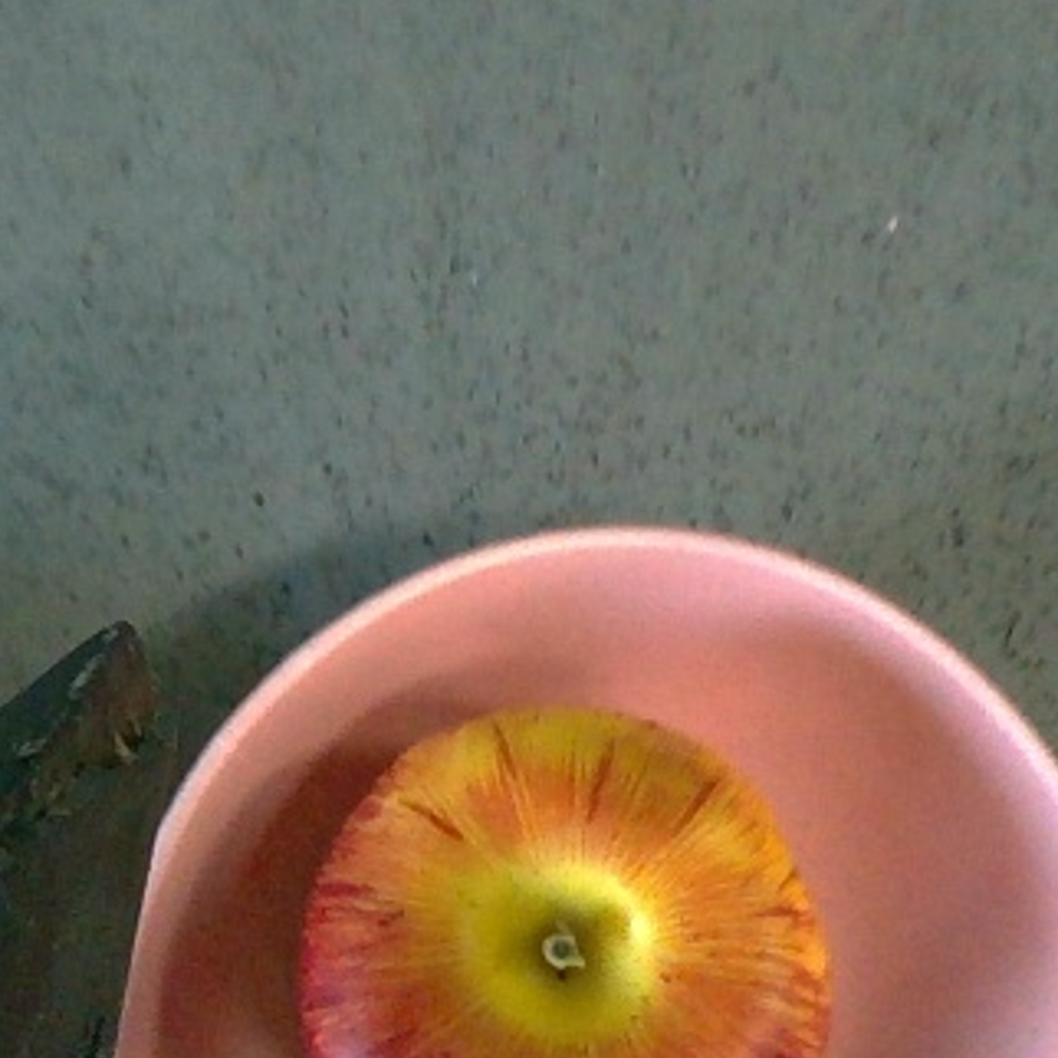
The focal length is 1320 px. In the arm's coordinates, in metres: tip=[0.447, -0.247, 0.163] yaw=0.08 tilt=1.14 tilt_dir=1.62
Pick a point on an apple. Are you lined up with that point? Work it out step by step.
Apple: pixel (560, 924)
Going straight down, the gripper lands at: (582, 884)
Error right in the image: about -0.002 m
Error up in the image: about -0.005 m
Image right, in the arm's axes = (cos(yaw), sin(yaw)) = (cos(0.08), sin(0.08)) = (0.997, 0.080)
Image up, in the arm's axes = (-sin(yaw), cos(yaw)) = (-0.080, 0.997)
Move = error right * image right + error up * image up = -0.002 * (0.997, 0.080) + (-0.005) * (-0.080, 0.997) = (-0.002, -0.005) m
New position = tip + move = (0.447, -0.247) + (-0.002, -0.005) = (0.445, -0.252) m
Length of the move = sqrt((-0.002)^2 + (-0.005)^2) = 0.005 m
Lined up (within 0.02 m)? 0.005 < 0.02, so yes
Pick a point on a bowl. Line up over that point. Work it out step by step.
Bowl: pixel (1000, 1003)
Going straight down, the gripper lands at: (582, 884)
Error right in the image: about 0.059 m
Error up in the image: about -0.009 m
Image right, in the arm's axes = (cos(yaw), sin(yaw)) = (cos(0.08), sin(0.08)) = (0.997, 0.080)
Image up, in the arm's axes = (-sin(yaw), cos(yaw)) = (-0.080, 0.997)
Move = error right * image right + error up * image up = 0.059 * (0.997, 0.080) + (-0.009) * (-0.080, 0.997) = (0.060, -0.004) m
New position = tip + move = (0.447, -0.247) + (0.060, -0.004) = (0.507, -0.251) m
Length of the move = sqrt(0.060^2 + (-0.004)^2) = 0.060 m
Lined up before the move (within 0.02 m)? 0.060 >= 0.02, so no
